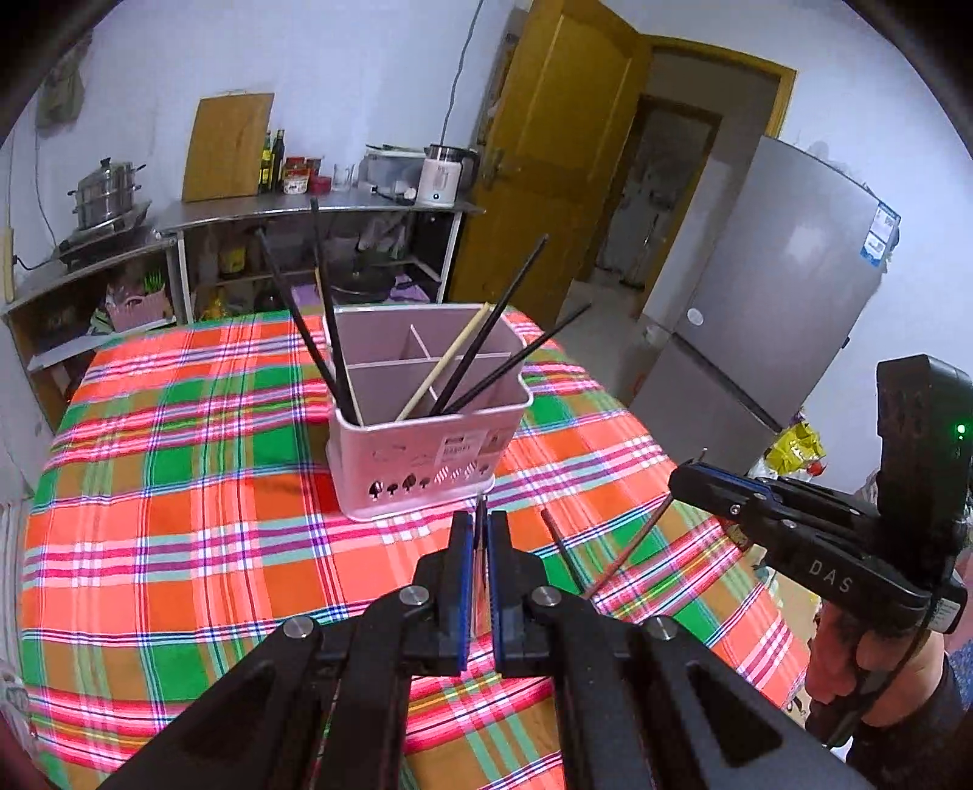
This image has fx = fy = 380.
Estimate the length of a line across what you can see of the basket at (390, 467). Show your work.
Actual size ≈ 17.0 cm
Opposite edges: (426, 305), (431, 505)
Size in the image = √((431 - 426)² + (505 - 305)²) = 200 px
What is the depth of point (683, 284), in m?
2.51
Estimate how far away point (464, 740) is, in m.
0.18
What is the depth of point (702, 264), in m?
2.31
